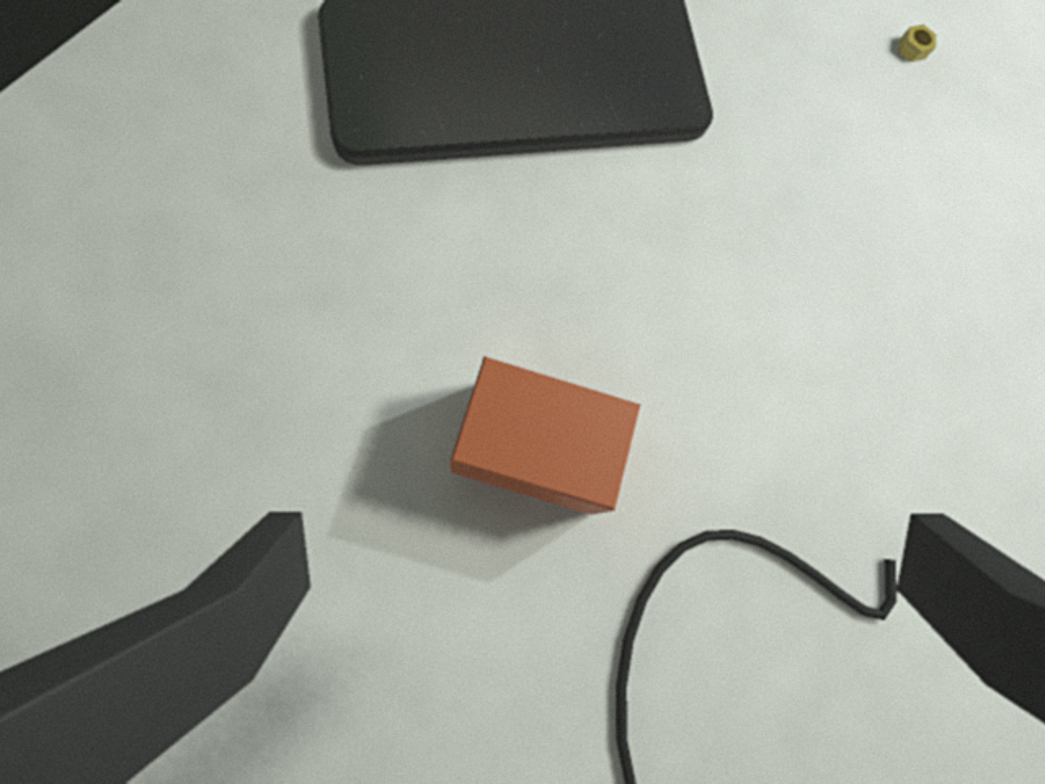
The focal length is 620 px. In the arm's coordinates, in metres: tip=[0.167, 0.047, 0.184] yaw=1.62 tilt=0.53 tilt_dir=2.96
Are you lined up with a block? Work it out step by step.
Block: at (544, 438)
Where the gripper would land: (531, 544)
Error right in the image ≈ 0.000 m
Error up in the image ≈ 0.030 m
Image right, in the arm's axes = (cos(yaw), sin(yaw)) = (cos(1.62), sin(1.62)) = (-0.049, 0.999)
Image up, in the arm's axes = (-sin(yaw), cos(yaw)) = (-0.999, -0.049)
Move = error right × image right + error up × image up = 0.000 × (-0.049, 0.999) + 0.030 × (-0.999, -0.049) = (-0.030, -0.001) m
Target = tip + move = (0.167, 0.047) + (-0.030, -0.001) = (0.137, 0.046) m
Distance to move = √((-0.030)² + (-0.001)²) = 0.030 m
Lined up (within 0.02 m)? 0.030 ≥ 0.02, so no
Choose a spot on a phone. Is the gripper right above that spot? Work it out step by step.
Phone: at (508, 77)
Where the gripper would land: (531, 544)
Error right in the image ≈ -0.009 m
Error up in the image ≈ 0.174 m
Image right, in the arm's axes = (cos(yaw), sin(yaw)) = (cos(1.62), sin(1.62)) = (-0.049, 0.999)
Image up, in the arm's axes = (-sin(yaw), cos(yaw)) = (-0.999, -0.049)
Move = error right × image right + error up × image up = -0.009 × (-0.049, 0.999) + 0.174 × (-0.999, -0.049) = (-0.173, -0.018) m
Target = tip + move = (0.167, 0.047) + (-0.173, -0.018) = (-0.006, 0.029) m
Distance to move = √((-0.173)² + (-0.018)²) = 0.174 m
Lined up (within 0.02 m)? 0.174 ≥ 0.02, so no
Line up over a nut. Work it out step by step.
Nut: at (916, 43)
Where the gripper would land: (531, 544)
Error right in the image ≈ 0.168 m
Error up in the image ≈ 0.210 m
Image right, in the arm's axes = (cos(yaw), sin(yaw)) = (cos(1.62), sin(1.62)) = (-0.049, 0.999)
Image up, in the arm's axes = (-sin(yaw), cos(yaw)) = (-0.999, -0.049)
Move = error right × image right + error up × image up = 0.168 × (-0.049, 0.999) + 0.210 × (-0.999, -0.049) = (-0.218, 0.158) m
Target = tip + move = (0.167, 0.047) + (-0.218, 0.158) = (-0.051, 0.205) m
Distance to move = √((-0.218)² + 0.158²) = 0.269 m
Lined up already (within 0.02 m)? 0.269 ≥ 0.02, so no
